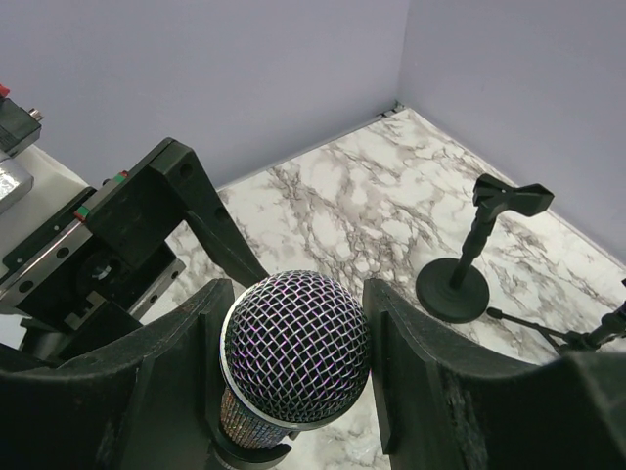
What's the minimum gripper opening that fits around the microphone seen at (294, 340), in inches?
1.8 inches

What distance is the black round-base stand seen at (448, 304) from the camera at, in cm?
56.7 centimetres

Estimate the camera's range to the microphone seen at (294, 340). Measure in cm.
11.0 centimetres

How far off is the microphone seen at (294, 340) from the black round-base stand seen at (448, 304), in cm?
50.4 centimetres

